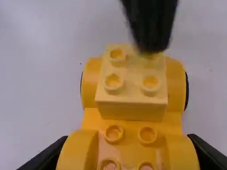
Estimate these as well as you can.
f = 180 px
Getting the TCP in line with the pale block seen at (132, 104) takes 1 millimeter to the right and 29 millimeters up.
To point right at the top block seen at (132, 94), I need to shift 1 millimeter to the right and 33 millimeters up.
